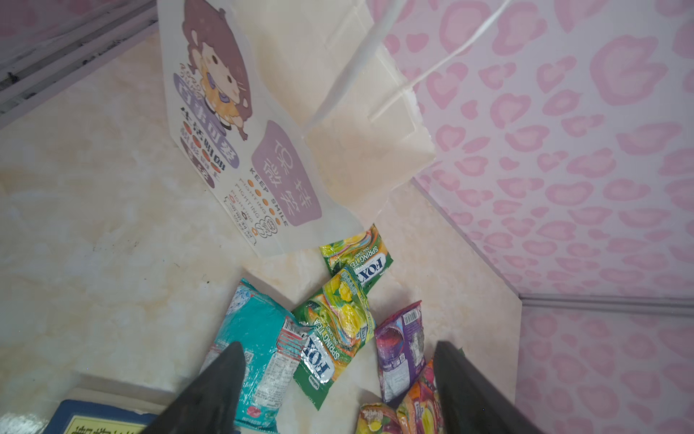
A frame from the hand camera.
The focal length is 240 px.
I need the offset from my fingertips to the cartoon girl at (215, 58) along my own left/right, up/down and forward/back axes. Answer in meters. Format: JSON Use signs: + is left and down and forward.
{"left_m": 0.084, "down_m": -0.105, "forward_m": 0.140}
What's the z-distance of the paper bag at (300, 186) from the camera in meters? Format: JSON
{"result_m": 0.181}
Current distance from fingertips to the purple snack packet at (398, 333) in meters? Format: JSON
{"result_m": 0.404}
Vertical misalignment, gripper frame, to the paper bag at (300, 186): how much and which way in meters? Format: JSON Positive means down.
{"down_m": -0.026}
Is the paper bag at (300, 186) left or right of the robot hand? Format: JSON
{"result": "left"}
